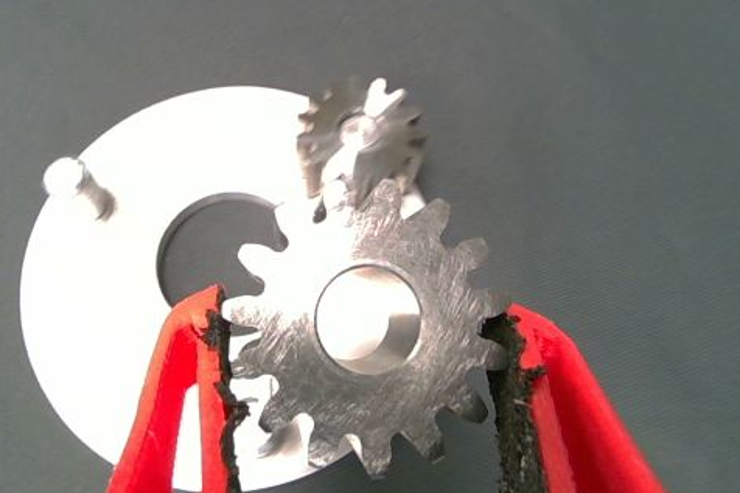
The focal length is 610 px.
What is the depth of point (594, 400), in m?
0.074
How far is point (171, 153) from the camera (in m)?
0.208
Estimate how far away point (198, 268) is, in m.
0.198
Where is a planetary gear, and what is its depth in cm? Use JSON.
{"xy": [373, 403], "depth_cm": 8.2}
